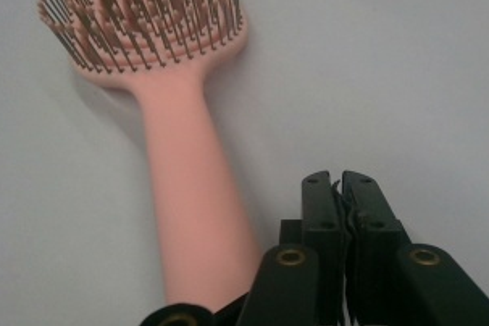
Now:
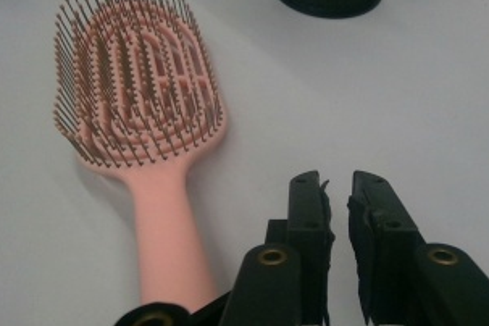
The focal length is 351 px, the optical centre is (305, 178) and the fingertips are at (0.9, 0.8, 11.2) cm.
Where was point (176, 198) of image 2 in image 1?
[194, 110]
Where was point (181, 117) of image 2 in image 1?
[194, 18]
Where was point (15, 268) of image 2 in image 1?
[11, 194]
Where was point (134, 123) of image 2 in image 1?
[138, 25]
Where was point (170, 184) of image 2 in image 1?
[186, 93]
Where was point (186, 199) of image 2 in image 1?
[206, 112]
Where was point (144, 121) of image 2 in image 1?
[150, 23]
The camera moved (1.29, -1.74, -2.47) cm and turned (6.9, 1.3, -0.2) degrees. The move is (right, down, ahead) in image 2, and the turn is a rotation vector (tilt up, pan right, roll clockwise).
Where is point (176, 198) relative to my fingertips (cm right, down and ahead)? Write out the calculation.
Same point in image 1: (194, 110)
Lens distortion: small
Corrected for the turn = (194, 110) rotated by (-6.9, -1.3, 0.2) degrees = (187, 152)
Parallax in y = 152 - 198 = -46 px
Pixels from centre = 152 - 178 = -26 px
Depth = (focal length · move down - pixels from centre · move ahead) / parallax = (351 · (-1.74) - (-26) · (-2.47)) / (-46) = (-610.74 - 64.22) / (-46) = -674.96 / (-46) = 14.7 cm
Right of the camera = (x - centre x) · depth / focal length = (176 - 305) · 14.7 / 351 = -5.4 cm
Down from the camera = (y - centre y) · depth / focal length = (198 - 178) · 14.7 / 351 = 0.8 cm
From the fingertips = (right, down, depth) - fingertips = (-5.4, 0.8, 14.7) - (0.9, 0.8, 11.2) = (-6.3, 0.0, 3.5) cm
Is that point where the fingertips would close? no
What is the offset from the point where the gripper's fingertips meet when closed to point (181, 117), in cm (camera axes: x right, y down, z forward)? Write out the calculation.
Same point in image 1: (194, 18)
Lens distortion: small
Corrected for the turn = (194, 18) rotated by (-6.9, -1.3, 0.2) degrees = (191, 65)
Parallax in y = 65 - 117 = -52 px
Pixels from centre = 65 - 178 = -113 px
Depth = (focal length · move down - pixels from centre · move ahead) / parallax = (351 · (-1.74) - (-113) · (-2.47)) / (-52) = (-610.74 - 279.11) / (-52) = -889.85 / (-52) = 17.1 cm
Right of the camera = (x - centre x) · depth / focal length = (181 - 305) · 17.1 / 351 = -6.0 cm
Down from the camera = (y - centre y) · depth / focal length = (117 - 178) · 17.1 / 351 = -3.0 cm
From the fingertips = (right, down, depth) - fingertips = (-6.0, -3.0, 17.1) - (0.9, 0.8, 11.2) = (-6.9, -3.8, 5.9) cm
Is that point where the fingertips would close? no
